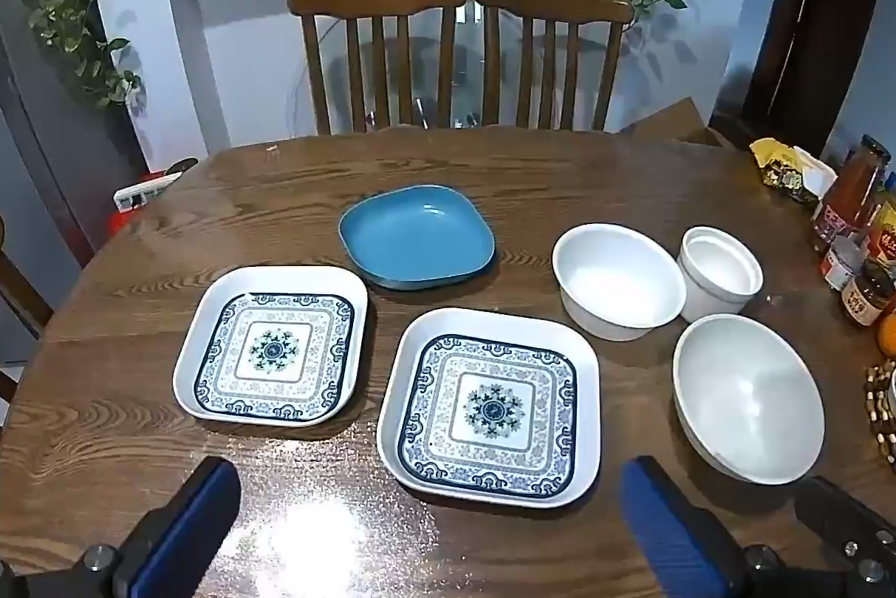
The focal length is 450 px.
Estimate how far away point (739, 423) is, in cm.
29.7
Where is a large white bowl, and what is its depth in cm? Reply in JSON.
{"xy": [747, 397], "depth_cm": 30.6}
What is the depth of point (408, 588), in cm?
23.9
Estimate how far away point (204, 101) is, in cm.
110.1
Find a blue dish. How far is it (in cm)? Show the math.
Location: (418, 236)
Edges: (348, 254), (485, 222)
Size in pixels = sqrt((485 - 348)**2 + (254 - 222)**2) = 141 px
Real size ~ 12.9 cm
Depth = focal length * real size / size in pixels = 450 * 12.9 / 141 = 41.2 cm
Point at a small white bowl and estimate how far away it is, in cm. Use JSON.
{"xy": [619, 280], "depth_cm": 38.5}
